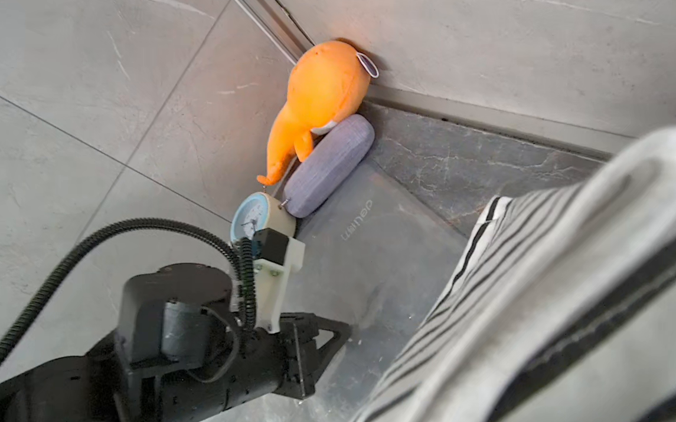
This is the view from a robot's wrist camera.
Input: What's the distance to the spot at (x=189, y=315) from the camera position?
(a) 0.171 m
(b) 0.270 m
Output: b
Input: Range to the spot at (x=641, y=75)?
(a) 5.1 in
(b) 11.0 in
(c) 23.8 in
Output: b
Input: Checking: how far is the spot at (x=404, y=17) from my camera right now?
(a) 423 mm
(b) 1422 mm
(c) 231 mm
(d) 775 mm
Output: a
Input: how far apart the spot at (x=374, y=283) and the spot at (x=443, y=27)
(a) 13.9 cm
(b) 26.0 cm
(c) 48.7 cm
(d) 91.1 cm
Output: b
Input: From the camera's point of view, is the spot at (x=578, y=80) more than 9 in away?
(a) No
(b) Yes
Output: b
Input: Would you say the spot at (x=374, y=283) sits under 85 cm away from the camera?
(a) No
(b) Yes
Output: b
